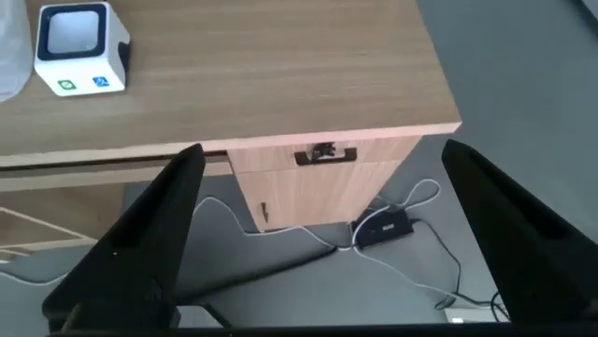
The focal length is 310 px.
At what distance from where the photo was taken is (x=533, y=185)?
3.931ft

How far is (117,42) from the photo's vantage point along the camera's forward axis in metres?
0.392

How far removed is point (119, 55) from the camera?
39.2 centimetres

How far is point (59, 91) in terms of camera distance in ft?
1.243
